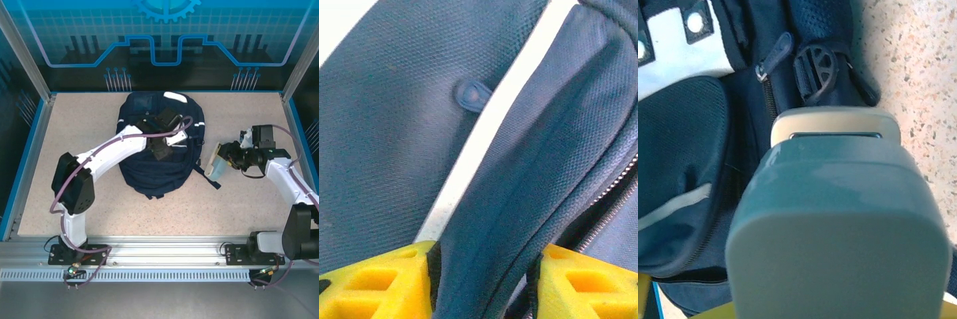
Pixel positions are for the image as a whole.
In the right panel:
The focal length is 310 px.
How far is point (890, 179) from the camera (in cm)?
5.6
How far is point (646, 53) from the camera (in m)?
0.247
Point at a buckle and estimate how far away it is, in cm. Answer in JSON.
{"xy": [814, 73], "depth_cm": 18.7}
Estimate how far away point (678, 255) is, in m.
0.209
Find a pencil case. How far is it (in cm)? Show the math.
Location: (837, 258)
Endpoints: (727, 241), (949, 241)
Apparent size = 949 − 727 = 222 px
Real size ≈ 3.6 cm
Depth = focal length × real size / apparent size = 310 × 3.6 / 222 = 5.0 cm
